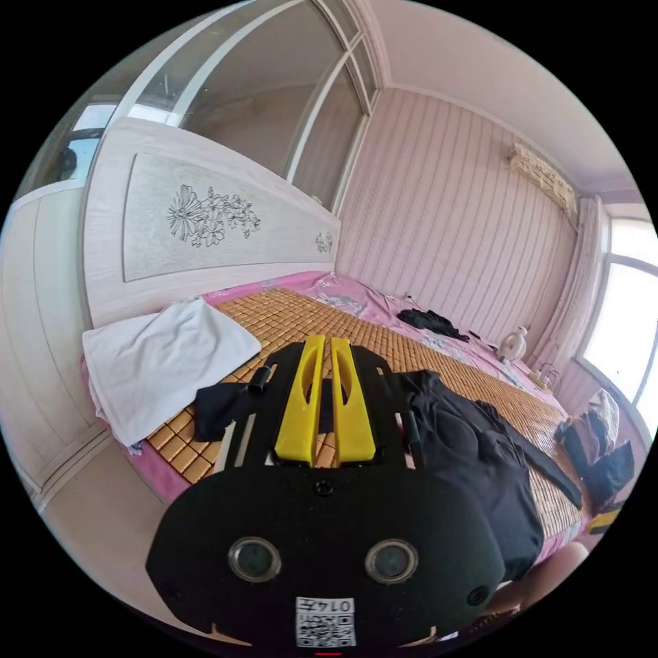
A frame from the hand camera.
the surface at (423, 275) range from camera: 168 centimeters
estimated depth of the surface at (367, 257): 179 centimeters
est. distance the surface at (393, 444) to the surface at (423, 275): 194 centimeters
